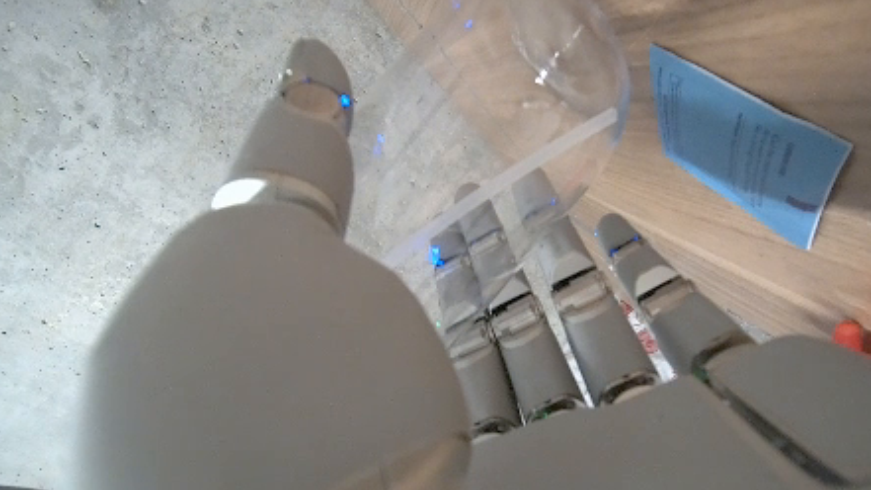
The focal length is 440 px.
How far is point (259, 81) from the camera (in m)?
0.661
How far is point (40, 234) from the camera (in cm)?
67.2
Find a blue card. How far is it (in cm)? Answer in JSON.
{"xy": [761, 155], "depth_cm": 15.7}
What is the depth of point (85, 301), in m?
0.725
